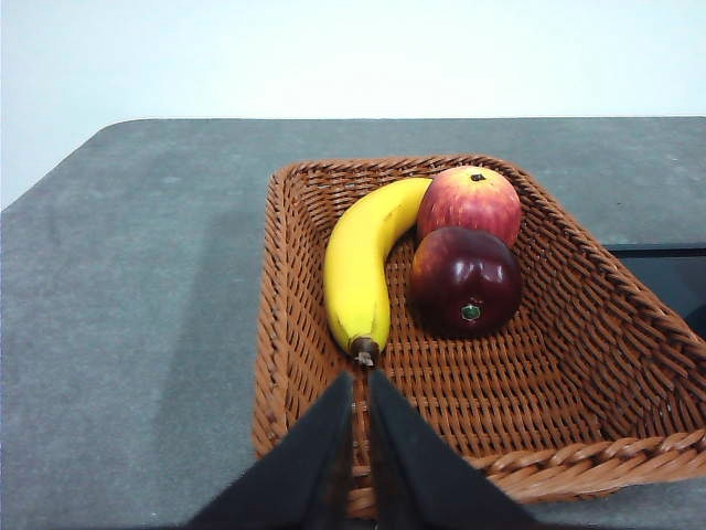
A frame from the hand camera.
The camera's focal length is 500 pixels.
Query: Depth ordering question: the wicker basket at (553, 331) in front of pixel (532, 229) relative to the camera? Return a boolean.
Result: true
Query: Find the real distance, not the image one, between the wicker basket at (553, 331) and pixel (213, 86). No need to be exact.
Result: 57 cm
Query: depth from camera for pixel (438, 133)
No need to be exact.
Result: 67 cm
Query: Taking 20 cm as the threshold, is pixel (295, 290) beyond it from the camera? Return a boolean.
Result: true
